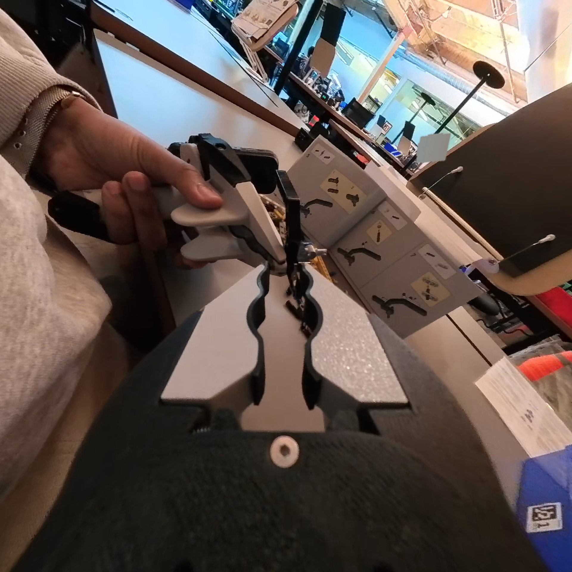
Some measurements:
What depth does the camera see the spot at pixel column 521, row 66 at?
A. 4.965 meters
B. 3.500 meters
B. 3.500 meters
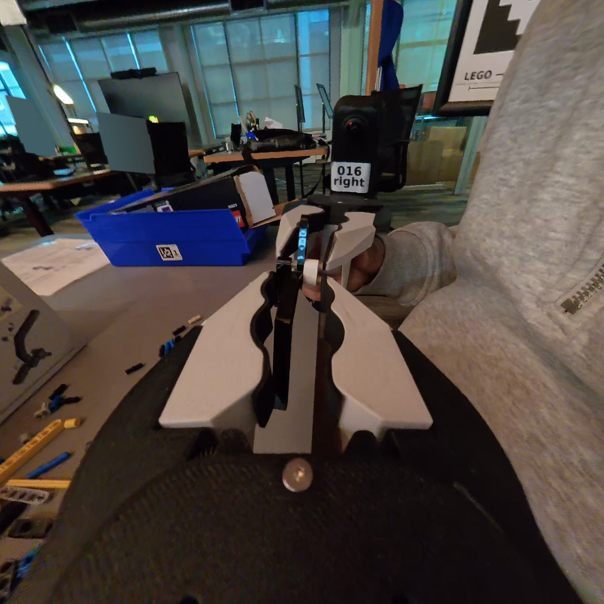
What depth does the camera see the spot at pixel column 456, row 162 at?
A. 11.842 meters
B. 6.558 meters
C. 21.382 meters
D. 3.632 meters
D. 3.632 meters
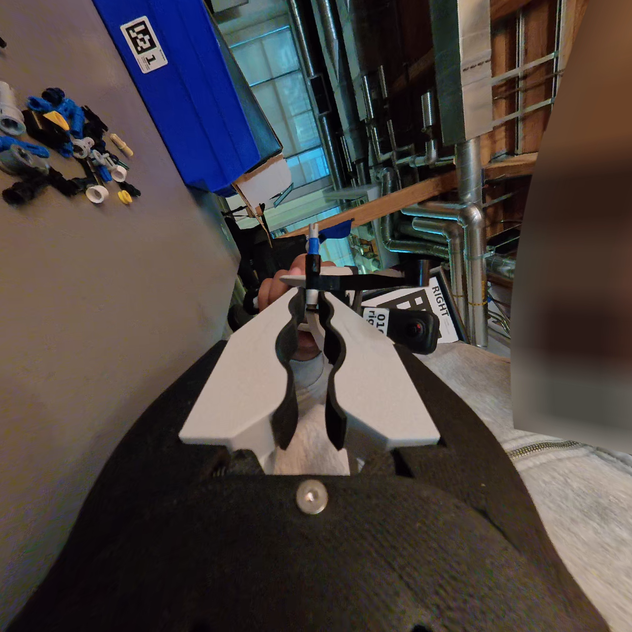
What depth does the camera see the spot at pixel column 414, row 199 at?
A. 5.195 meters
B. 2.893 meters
B. 2.893 meters
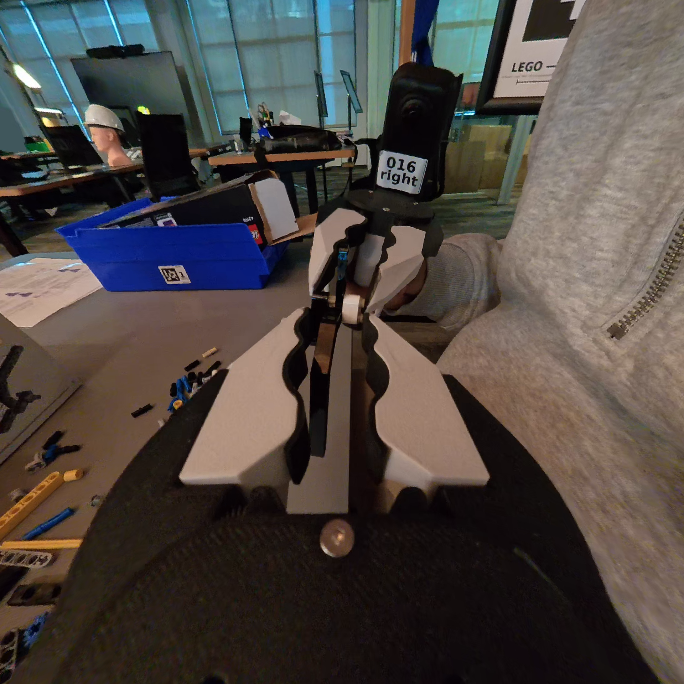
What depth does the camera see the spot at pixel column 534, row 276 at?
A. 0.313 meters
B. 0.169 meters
B. 0.169 meters
